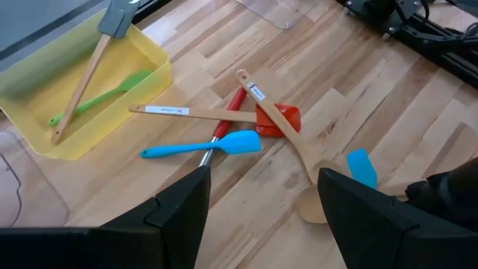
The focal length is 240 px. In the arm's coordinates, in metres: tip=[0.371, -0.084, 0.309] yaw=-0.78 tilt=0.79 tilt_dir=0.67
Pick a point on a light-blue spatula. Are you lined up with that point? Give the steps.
Light-blue spatula: pixel (203, 146)
Spot straight below the gripper: (225, 227)
Error right in the image ≈ -0.041 m
Error up in the image ≈ 0.127 m
Image right, in the arm's axes = (cos(yaw), sin(yaw)) = (cos(-0.78), sin(-0.78)) = (0.711, -0.703)
Image up, in the arm's axes = (-sin(yaw), cos(yaw)) = (0.703, 0.711)
Move = error right · image right + error up · image up = -0.041 · (0.711, -0.703) + 0.127 · (0.703, 0.711) = (0.060, 0.119) m
Target = tip + move = (0.371, -0.084) + (0.060, 0.119) = (0.431, 0.035) m
Length of the move = √(0.060² + 0.119²) = 0.133 m
Lined up (within 0.02 m)? 0.133 ≥ 0.02, so no
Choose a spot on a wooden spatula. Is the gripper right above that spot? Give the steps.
Wooden spatula: pixel (306, 152)
Spot straight below the gripper: (225, 227)
Error right in the image ≈ 0.136 m
Error up in the image ≈ 0.122 m
Image right, in the arm's axes = (cos(yaw), sin(yaw)) = (cos(-0.78), sin(-0.78)) = (0.711, -0.703)
Image up, in the arm's axes = (-sin(yaw), cos(yaw)) = (0.703, 0.711)
Move = error right · image right + error up · image up = 0.136 · (0.711, -0.703) + 0.122 · (0.703, 0.711) = (0.182, -0.009) m
Target = tip + move = (0.371, -0.084) + (0.182, -0.009) = (0.553, -0.093) m
Length of the move = √(0.182² + (-0.009)²) = 0.182 m
Lined up (within 0.02 m)? 0.182 ≥ 0.02, so no
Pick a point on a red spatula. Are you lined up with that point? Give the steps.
Red spatula: pixel (191, 113)
Spot straight below the gripper: (225, 227)
Error right in the image ≈ -0.064 m
Error up in the image ≈ 0.180 m
Image right, in the arm's axes = (cos(yaw), sin(yaw)) = (cos(-0.78), sin(-0.78)) = (0.711, -0.703)
Image up, in the arm's axes = (-sin(yaw), cos(yaw)) = (0.703, 0.711)
Move = error right · image right + error up · image up = -0.064 · (0.711, -0.703) + 0.180 · (0.703, 0.711) = (0.081, 0.173) m
Target = tip + move = (0.371, -0.084) + (0.081, 0.173) = (0.452, 0.089) m
Length of the move = √(0.081² + 0.173²) = 0.191 m
Lined up (within 0.02 m)? 0.191 ≥ 0.02, so no
